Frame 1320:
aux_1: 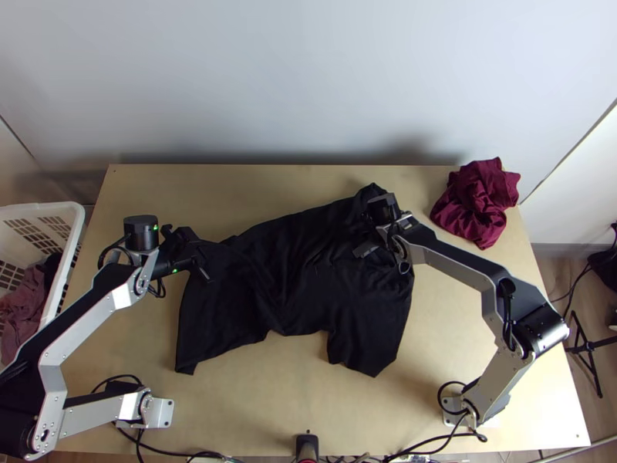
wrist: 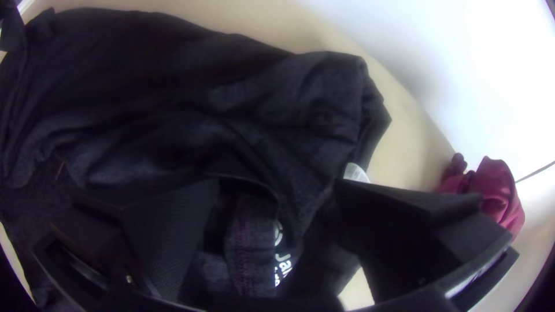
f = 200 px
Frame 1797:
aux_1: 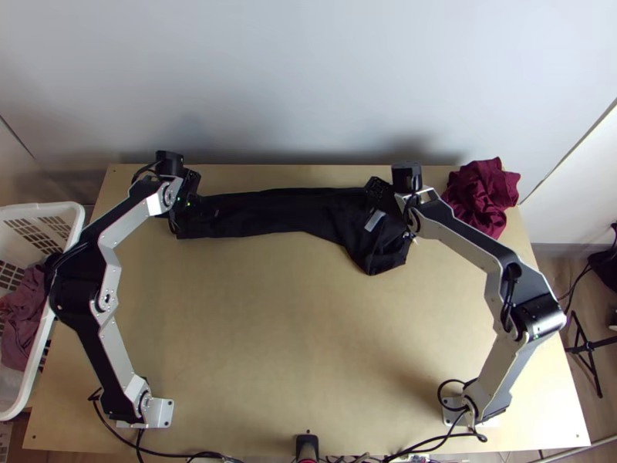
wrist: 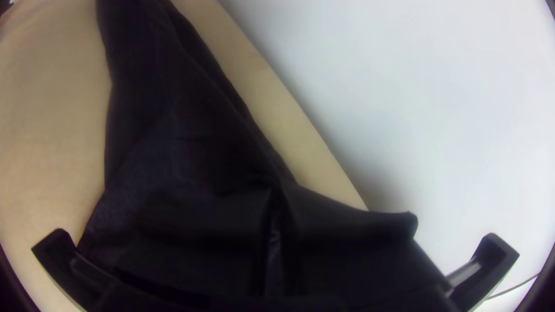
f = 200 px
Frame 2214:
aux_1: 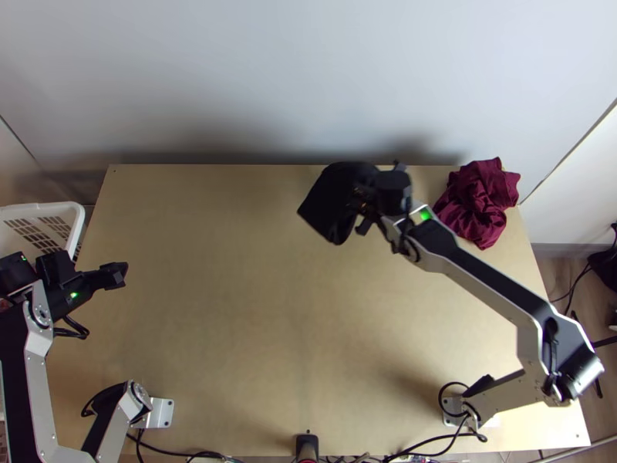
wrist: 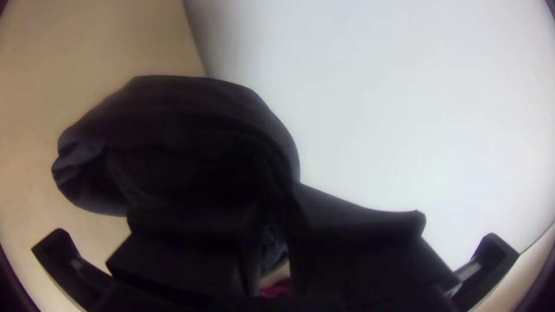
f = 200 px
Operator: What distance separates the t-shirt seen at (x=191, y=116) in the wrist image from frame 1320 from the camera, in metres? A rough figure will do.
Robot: 0.11 metres or so.
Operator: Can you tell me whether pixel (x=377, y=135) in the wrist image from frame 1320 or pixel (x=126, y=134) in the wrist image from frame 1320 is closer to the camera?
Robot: Should be pixel (x=126, y=134) in the wrist image from frame 1320.
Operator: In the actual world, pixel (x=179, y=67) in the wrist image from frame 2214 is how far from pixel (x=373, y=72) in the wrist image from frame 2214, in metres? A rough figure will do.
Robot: It's about 0.39 metres.
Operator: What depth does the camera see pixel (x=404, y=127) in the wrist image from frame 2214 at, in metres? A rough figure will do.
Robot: I'd estimate 0.36 metres.
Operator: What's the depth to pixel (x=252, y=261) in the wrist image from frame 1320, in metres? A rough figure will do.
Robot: It's 0.10 metres away.
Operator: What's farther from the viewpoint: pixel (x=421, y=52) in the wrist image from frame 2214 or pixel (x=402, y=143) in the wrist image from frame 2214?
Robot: Pixel (x=402, y=143) in the wrist image from frame 2214, I'd say.
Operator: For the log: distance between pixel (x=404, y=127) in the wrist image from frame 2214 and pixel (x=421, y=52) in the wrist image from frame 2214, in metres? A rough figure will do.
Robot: Best guess: 0.16 metres.
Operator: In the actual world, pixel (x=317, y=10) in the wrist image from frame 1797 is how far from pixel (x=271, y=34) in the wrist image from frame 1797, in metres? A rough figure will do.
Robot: They're about 0.14 metres apart.
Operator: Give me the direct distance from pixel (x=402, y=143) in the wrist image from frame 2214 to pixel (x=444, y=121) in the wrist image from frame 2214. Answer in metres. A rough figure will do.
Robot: 0.11 metres or so.
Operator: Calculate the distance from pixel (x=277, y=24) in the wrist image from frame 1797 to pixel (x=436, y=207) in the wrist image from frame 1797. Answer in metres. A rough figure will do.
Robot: About 0.53 metres, straight-line.
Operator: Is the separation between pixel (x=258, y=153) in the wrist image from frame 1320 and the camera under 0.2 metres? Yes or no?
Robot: yes
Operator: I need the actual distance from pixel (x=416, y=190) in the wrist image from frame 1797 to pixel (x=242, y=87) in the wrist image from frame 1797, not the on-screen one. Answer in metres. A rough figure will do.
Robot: Roughly 0.37 metres in a straight line.
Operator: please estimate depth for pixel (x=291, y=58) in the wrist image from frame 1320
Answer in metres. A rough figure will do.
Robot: Maybe 0.16 metres.
